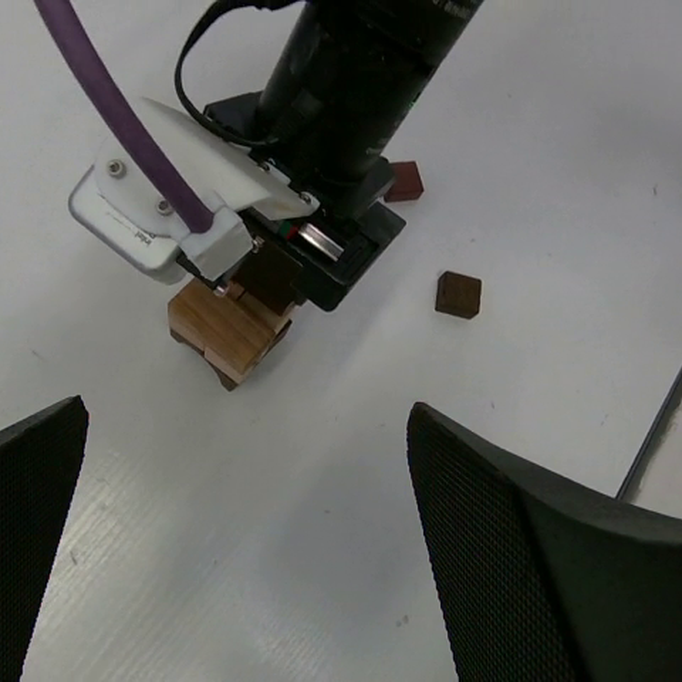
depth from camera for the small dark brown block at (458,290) Maybe 42.2 cm.
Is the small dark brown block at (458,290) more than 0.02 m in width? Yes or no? Yes.
